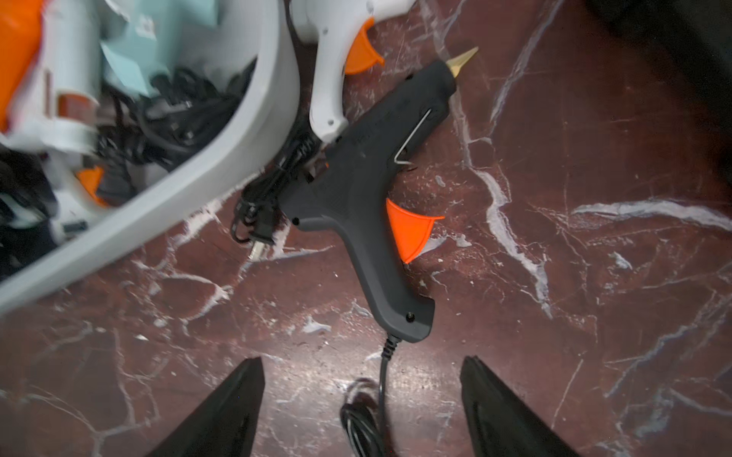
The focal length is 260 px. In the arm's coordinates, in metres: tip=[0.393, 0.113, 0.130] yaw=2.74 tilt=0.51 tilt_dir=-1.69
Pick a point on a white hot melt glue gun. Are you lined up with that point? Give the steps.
White hot melt glue gun: pixel (331, 23)
Where the gripper would land: (380, 307)
Offset right in the picture: about -0.036 m
Offset up in the picture: about 0.192 m
Picture right, in the arm's axes = (cos(yaw), sin(yaw)) = (cos(2.74), sin(2.74)) = (-0.920, 0.391)
Picture up, in the arm's axes = (-sin(yaw), cos(yaw)) = (-0.391, -0.920)
Move = offset right * picture right + offset up * picture up = -0.036 * (-0.920, 0.391) + 0.192 * (-0.391, -0.920) = (-0.042, -0.191) m
New position = tip + move = (0.393, 0.113) + (-0.042, -0.191) = (0.351, -0.078) m
Length of the move = sqrt((-0.042)^2 + (-0.191)^2) = 0.196 m
Lined up (within 0.02 m)? 0.196 >= 0.02, so no
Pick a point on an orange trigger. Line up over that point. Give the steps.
Orange trigger: pixel (410, 226)
Where the gripper would land: (380, 307)
Offset right in the picture: about 0.021 m
Offset up in the picture: about 0.052 m
Picture right, in the arm's axes = (cos(yaw), sin(yaw)) = (cos(2.74), sin(2.74)) = (-0.920, 0.391)
Picture up, in the arm's axes = (-sin(yaw), cos(yaw)) = (-0.391, -0.920)
Move = offset right * picture right + offset up * picture up = 0.021 * (-0.920, 0.391) + 0.052 * (-0.391, -0.920) = (-0.040, -0.040) m
New position = tip + move = (0.393, 0.113) + (-0.040, -0.040) = (0.353, 0.073) m
Length of the move = sqrt((-0.040)^2 + (-0.040)^2) = 0.057 m
Lined up before the move (within 0.02 m)? 0.057 >= 0.02, so no
